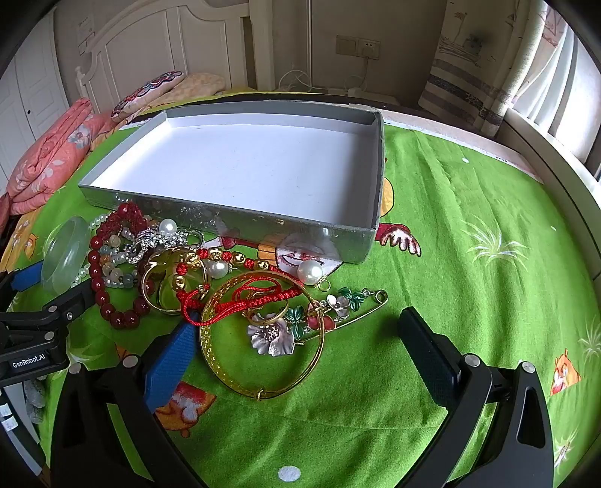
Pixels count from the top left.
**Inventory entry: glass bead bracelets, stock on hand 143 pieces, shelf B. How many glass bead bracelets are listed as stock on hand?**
The entry lists 143 pieces in stock.

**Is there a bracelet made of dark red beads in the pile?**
Yes, there is.

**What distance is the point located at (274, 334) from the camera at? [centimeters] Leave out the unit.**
9.8

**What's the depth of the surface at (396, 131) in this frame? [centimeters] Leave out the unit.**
24.0

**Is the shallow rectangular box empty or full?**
The box is empty.

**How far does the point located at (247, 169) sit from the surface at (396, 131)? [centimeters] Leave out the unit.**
18.6

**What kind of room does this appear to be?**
A bedroom

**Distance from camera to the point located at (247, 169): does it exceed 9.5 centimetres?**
yes

